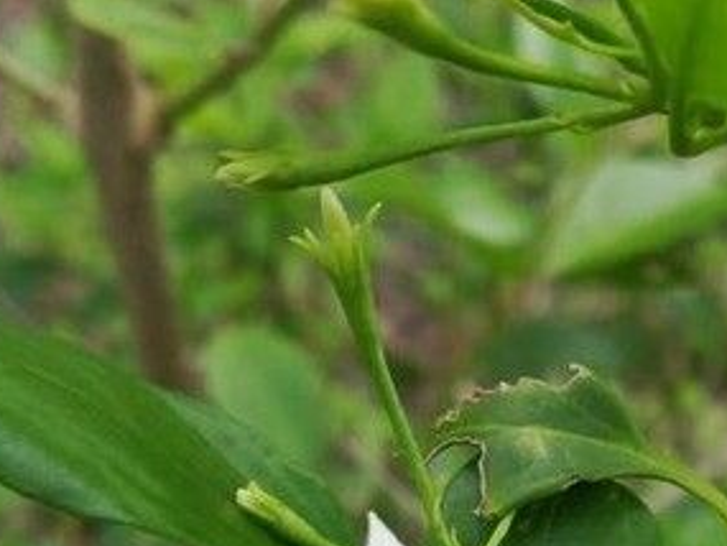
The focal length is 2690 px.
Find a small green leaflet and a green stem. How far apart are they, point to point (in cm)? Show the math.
Small green leaflet: at (93, 440), depth ≈ 18.7 cm
Green stem: at (409, 151), depth ≈ 19.0 cm
Difference across the image ≈ 3.0 cm
Depth difference = 19.0 − 18.7 = 0.3 cm
Straight-line distance = √(difference across the image² + depth difference²) = √(3.0² + 0.3²) = 3.0 cm
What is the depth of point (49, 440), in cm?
18.4
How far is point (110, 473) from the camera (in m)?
0.186
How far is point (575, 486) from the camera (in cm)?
20.7
